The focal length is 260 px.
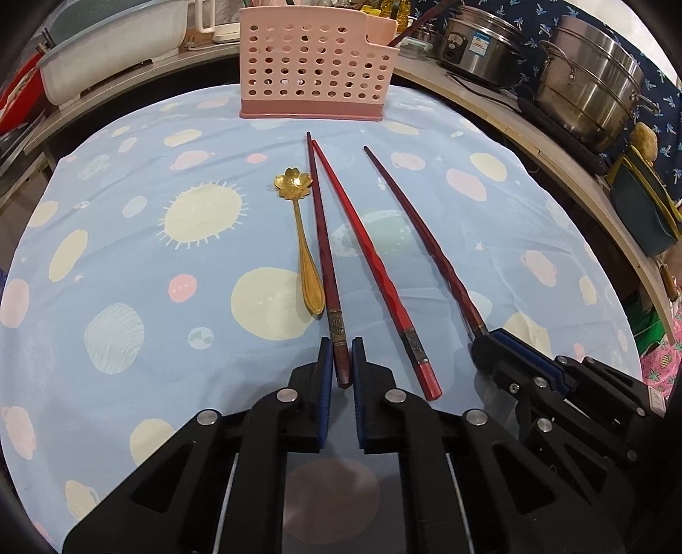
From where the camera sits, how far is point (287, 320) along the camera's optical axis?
13.3 cm

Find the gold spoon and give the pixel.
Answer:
[303,251]

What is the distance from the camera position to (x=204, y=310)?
0.128 metres

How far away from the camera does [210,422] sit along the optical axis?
62 millimetres

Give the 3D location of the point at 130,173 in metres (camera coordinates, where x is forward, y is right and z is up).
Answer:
(0.185, -0.212, 0.104)

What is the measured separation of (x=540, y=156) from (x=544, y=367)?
15.99 inches

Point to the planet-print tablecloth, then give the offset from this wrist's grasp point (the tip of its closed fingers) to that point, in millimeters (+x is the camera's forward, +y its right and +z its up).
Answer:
(128, 264), offset (3, -144, 43)

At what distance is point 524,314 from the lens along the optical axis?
15.5 centimetres

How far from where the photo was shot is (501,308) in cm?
15.6

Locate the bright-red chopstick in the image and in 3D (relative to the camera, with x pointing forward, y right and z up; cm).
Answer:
[374,264], at (15.6, 2.0, 0.7)

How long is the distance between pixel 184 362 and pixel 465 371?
0.150 metres

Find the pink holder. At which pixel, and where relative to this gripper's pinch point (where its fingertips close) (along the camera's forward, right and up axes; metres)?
(315, 72), offset (0.100, -0.030, 0.266)

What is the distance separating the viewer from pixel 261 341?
4.91 inches

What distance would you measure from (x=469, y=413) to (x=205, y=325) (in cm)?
12.7

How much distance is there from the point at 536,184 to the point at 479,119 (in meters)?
0.201

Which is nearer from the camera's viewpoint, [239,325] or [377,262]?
[239,325]

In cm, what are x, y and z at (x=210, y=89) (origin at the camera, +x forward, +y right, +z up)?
(32.4, -22.6, 32.2)

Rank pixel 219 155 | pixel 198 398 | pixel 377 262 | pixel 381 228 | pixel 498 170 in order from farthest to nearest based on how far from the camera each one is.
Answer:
pixel 498 170 > pixel 219 155 > pixel 381 228 > pixel 377 262 > pixel 198 398

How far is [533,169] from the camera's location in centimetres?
36.2

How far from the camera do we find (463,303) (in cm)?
15.0

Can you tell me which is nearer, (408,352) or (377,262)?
(408,352)
